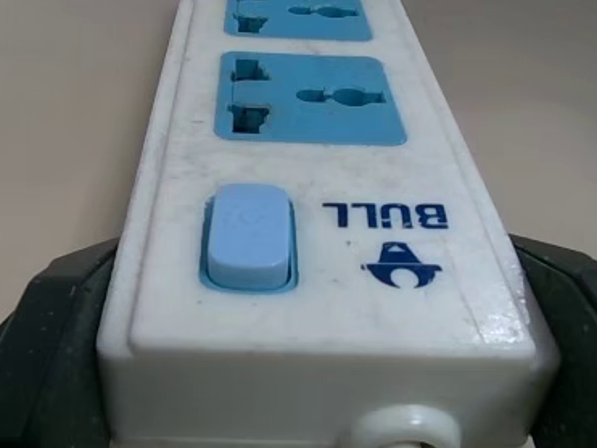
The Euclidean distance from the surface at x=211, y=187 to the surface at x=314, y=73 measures 4.2 cm.
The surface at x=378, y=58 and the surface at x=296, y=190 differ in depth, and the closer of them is the surface at x=296, y=190.
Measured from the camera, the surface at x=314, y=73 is 12.4 cm away.
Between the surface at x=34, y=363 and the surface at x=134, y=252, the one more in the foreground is the surface at x=34, y=363.
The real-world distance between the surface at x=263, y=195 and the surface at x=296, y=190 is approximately 0.9 cm.
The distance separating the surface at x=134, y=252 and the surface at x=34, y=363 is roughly 2.3 cm.
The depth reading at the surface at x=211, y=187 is 9.4 cm.
